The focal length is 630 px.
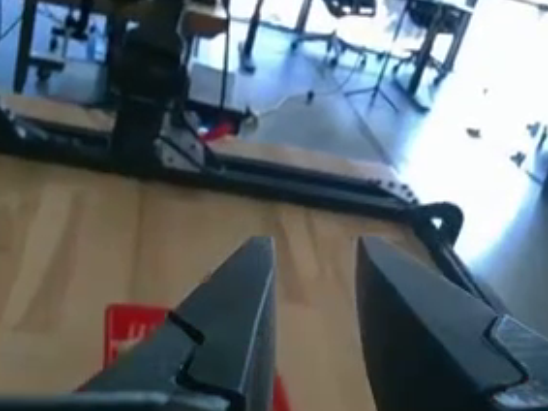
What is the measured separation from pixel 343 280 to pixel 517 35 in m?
4.55

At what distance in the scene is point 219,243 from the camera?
2.146 feet

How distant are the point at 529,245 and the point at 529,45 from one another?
2.34m

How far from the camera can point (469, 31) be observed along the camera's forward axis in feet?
15.17

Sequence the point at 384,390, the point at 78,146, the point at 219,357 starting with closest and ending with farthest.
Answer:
the point at 219,357, the point at 384,390, the point at 78,146

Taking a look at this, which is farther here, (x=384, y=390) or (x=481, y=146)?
(x=481, y=146)

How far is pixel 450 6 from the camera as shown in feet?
14.40

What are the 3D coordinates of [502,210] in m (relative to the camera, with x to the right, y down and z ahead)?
(1.153, 0.022, 3.198)

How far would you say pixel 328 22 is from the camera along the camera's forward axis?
177.02 inches

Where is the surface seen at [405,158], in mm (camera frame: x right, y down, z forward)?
(722, -263, 3466)

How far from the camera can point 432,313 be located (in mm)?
80

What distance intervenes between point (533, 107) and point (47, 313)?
4.55m

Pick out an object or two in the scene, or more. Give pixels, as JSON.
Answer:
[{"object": "bin", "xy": [134, 332]}]

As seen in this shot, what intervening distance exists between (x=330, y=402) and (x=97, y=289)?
21.1 centimetres

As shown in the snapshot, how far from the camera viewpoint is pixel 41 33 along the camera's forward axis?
9.215 ft

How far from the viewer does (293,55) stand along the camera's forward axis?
4598 mm

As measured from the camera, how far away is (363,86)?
4520 millimetres

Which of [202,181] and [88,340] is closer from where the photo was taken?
[88,340]
